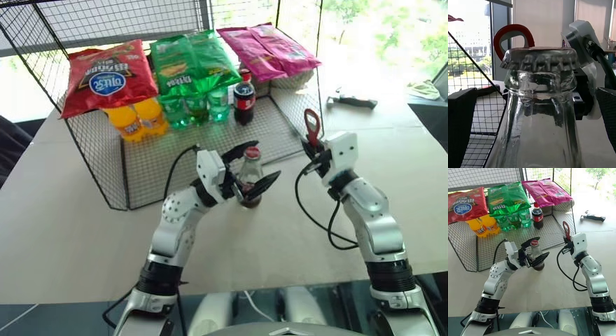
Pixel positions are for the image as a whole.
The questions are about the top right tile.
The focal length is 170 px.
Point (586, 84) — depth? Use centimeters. approx. 18.8 cm
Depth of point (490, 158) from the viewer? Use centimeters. approx. 25.7 cm
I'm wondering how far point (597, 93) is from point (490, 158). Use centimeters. approx. 21.3 cm
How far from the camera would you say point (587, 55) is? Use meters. approx. 0.179 m
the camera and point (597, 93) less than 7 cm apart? no
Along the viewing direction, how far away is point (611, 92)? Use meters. approx. 0.089 m
